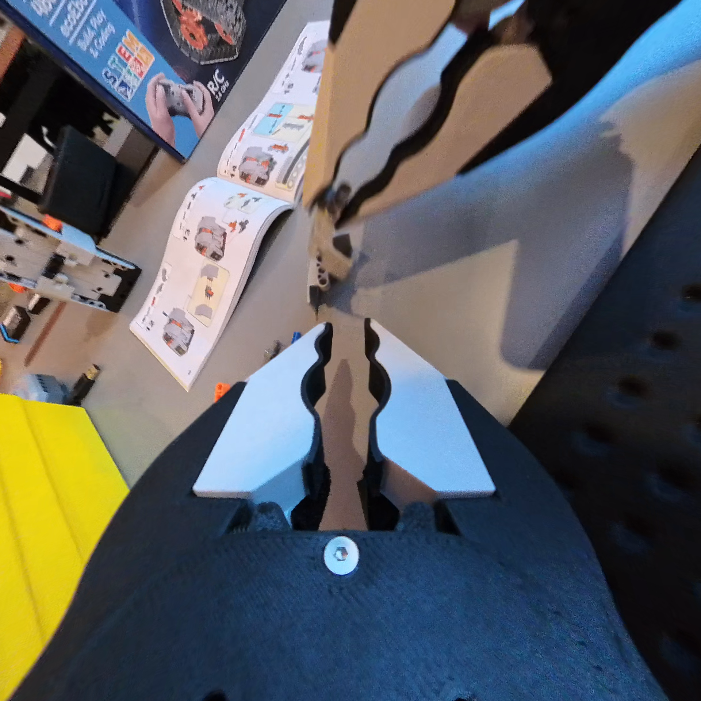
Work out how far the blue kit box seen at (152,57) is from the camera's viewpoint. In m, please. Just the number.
0.278
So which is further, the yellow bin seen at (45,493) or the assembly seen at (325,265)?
yellow bin
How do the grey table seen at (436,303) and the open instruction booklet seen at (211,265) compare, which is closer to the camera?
grey table
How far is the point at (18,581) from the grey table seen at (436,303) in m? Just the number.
0.268
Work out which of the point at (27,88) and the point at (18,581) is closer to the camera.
point at (18,581)
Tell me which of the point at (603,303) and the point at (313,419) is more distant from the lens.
point at (603,303)
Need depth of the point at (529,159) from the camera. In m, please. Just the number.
0.173
